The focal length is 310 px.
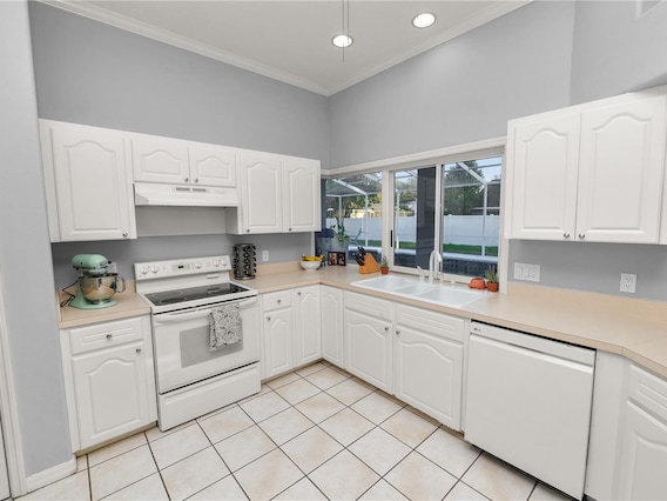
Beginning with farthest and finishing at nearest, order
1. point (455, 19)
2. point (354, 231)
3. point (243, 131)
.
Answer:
point (354, 231)
point (243, 131)
point (455, 19)

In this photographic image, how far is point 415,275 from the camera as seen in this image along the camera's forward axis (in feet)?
10.2

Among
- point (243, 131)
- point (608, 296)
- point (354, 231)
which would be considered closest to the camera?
point (608, 296)

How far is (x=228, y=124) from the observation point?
3.05m

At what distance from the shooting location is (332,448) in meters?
2.01

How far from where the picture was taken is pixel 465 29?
2404 millimetres

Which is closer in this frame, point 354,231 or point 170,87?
point 170,87

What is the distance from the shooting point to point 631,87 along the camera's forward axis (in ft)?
4.90

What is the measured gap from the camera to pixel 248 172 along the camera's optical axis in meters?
2.86

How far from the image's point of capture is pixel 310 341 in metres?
3.02

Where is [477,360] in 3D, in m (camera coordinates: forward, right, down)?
(1.85, 0.88, 0.67)

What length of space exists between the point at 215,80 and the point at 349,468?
332cm

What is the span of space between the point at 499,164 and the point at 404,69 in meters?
1.29

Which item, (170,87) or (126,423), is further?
(170,87)

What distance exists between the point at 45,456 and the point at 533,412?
107 inches

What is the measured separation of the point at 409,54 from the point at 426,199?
4.35 feet

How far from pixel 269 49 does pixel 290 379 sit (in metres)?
3.04

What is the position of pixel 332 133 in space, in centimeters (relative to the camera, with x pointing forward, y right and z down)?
(379, 0, -143)

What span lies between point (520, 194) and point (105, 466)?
10.1 feet

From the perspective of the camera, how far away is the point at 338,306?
2881mm

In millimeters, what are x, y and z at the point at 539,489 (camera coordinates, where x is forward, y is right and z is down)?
(1639, 1131, 1307)

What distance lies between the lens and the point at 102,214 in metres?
2.20

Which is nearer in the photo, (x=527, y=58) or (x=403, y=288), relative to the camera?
(x=527, y=58)
